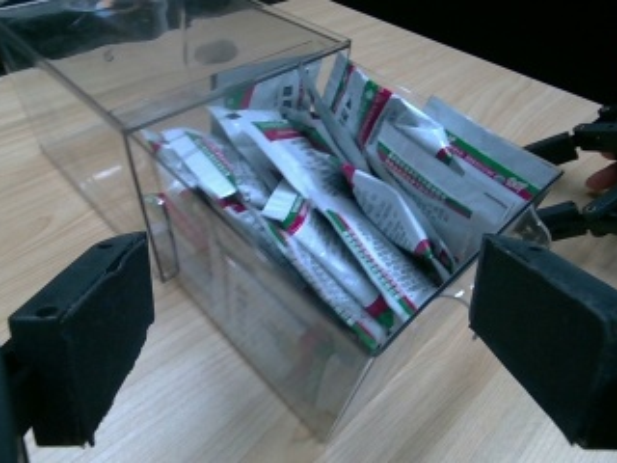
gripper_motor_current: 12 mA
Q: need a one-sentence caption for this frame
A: A clear plastic container full of printed packets sits between black gripper fingers.
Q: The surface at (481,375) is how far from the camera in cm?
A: 23.5
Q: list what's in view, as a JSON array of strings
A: ["clear plastic container", "white, green and red printed packets", "black gripper fingers", "wood-grain tabletop"]
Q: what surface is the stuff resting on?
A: a light wood-grain tabletop
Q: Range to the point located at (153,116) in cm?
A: 18.5
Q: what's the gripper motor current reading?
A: The gripper motor current reads 12 mA.
